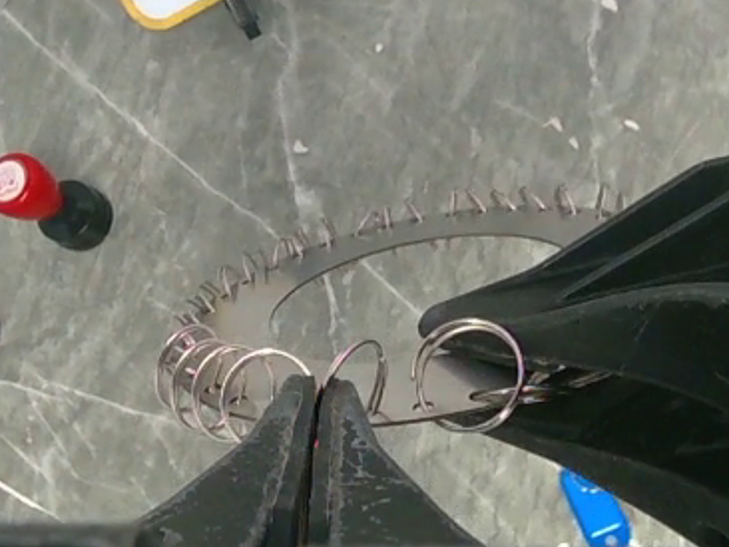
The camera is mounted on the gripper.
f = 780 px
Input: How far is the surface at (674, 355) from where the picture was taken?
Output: 12.0 centimeters.
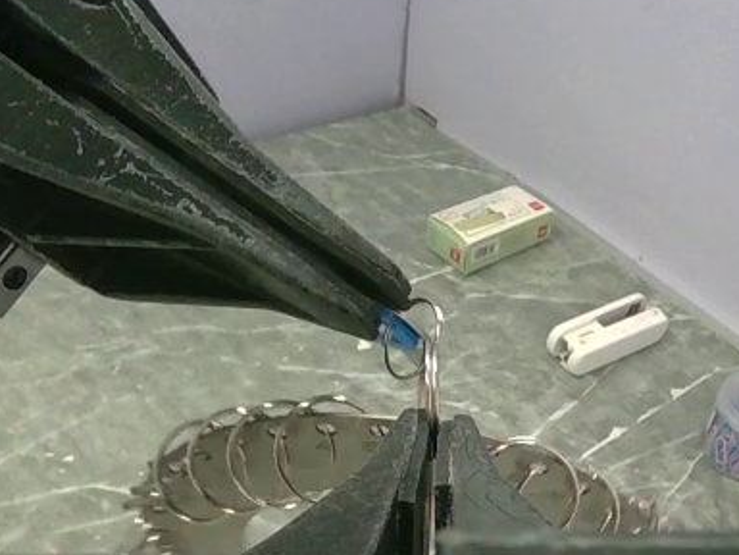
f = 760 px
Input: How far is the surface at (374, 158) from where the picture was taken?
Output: 83.5 centimeters.
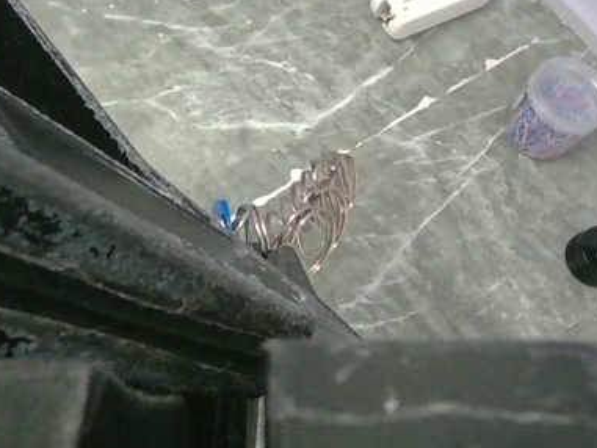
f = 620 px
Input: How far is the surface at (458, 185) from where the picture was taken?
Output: 45.6 centimeters.
